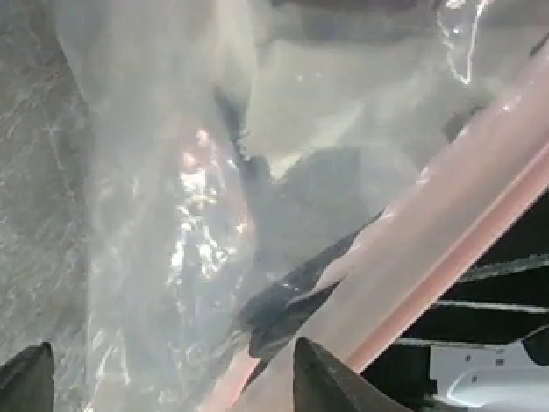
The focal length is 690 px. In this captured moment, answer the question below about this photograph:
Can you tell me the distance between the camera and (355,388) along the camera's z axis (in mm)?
113

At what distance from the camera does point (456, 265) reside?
151 millimetres

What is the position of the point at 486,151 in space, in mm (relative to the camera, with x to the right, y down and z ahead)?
(43, -11, 149)

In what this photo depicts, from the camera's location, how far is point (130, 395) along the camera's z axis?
39.0 centimetres

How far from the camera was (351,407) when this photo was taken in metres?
0.10

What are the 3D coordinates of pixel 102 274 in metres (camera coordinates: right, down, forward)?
(-0.101, 0.040, 0.392)

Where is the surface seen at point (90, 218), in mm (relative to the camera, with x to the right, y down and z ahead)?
(-107, 7, 392)

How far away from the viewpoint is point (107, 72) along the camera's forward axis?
15.66 inches

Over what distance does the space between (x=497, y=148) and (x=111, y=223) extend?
11.27 inches

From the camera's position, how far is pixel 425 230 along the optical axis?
15.4cm

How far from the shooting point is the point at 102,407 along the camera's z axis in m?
0.39

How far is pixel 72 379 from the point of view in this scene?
0.37 metres

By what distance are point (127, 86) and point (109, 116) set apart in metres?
0.02

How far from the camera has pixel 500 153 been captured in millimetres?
148
